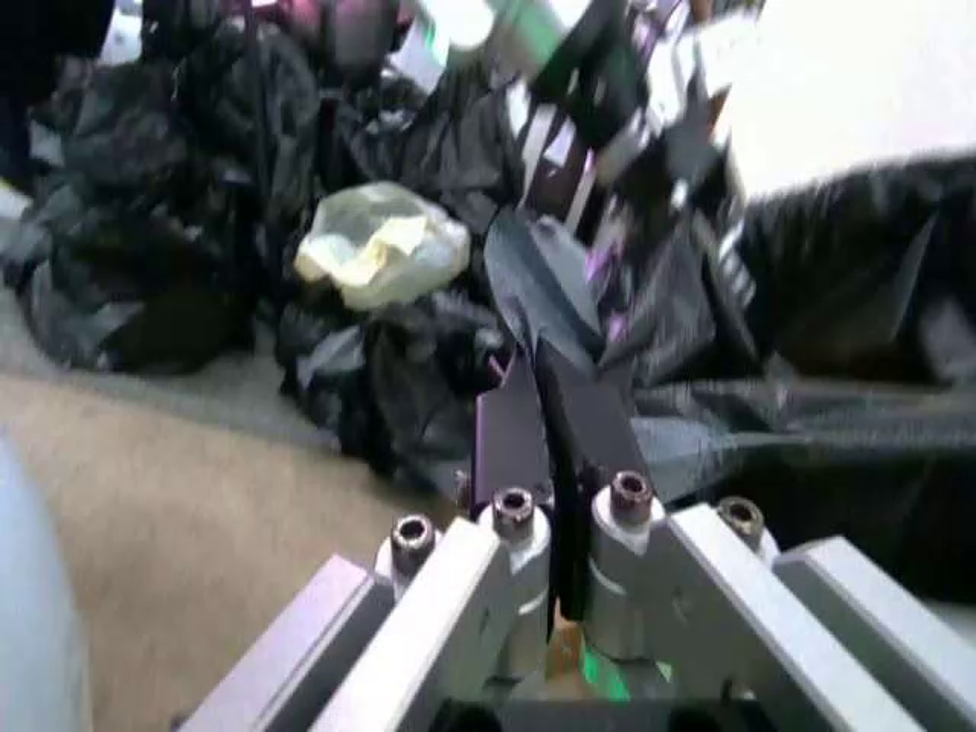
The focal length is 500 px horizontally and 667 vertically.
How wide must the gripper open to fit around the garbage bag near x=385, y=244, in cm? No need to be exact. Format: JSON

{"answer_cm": 23}

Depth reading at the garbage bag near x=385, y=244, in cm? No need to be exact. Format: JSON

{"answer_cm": 78}

